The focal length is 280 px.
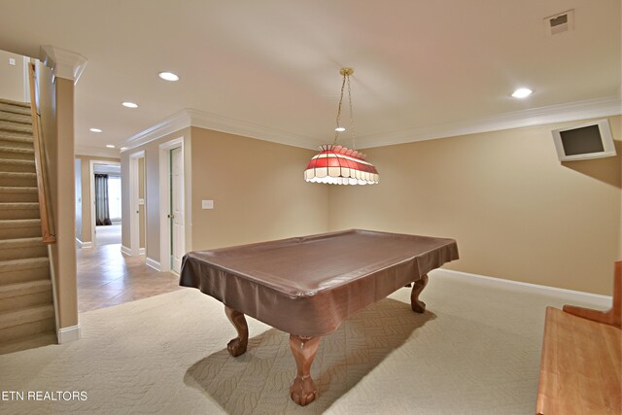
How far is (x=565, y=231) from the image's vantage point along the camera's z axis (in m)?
3.47

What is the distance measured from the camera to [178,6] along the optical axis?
166cm

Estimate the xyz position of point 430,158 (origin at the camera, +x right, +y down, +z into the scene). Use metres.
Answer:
(1.91, -0.78, 4.50)

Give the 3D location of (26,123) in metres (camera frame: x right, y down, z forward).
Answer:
(-3.99, -1.17, 3.94)

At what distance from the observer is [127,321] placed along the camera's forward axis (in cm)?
279

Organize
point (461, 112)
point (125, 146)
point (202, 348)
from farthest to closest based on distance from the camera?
point (125, 146), point (461, 112), point (202, 348)

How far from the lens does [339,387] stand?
185 centimetres

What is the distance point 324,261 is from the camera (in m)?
2.21

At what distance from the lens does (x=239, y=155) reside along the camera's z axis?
4277 millimetres

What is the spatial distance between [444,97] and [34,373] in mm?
4348

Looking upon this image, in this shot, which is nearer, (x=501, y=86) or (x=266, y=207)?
(x=501, y=86)

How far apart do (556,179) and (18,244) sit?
596cm

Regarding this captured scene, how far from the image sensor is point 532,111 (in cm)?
355

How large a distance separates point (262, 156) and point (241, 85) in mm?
1836

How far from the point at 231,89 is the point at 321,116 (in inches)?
53.7

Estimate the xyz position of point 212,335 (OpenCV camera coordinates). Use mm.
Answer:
(-888, 1155, 2527)

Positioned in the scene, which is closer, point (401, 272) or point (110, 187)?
point (401, 272)

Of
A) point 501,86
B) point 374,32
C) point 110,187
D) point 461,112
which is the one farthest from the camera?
point 110,187

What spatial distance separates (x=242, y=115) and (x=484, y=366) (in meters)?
3.74

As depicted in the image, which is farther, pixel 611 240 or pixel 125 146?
pixel 125 146

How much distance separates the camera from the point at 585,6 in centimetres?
166

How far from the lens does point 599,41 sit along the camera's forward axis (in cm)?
202

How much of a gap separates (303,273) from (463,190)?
336cm
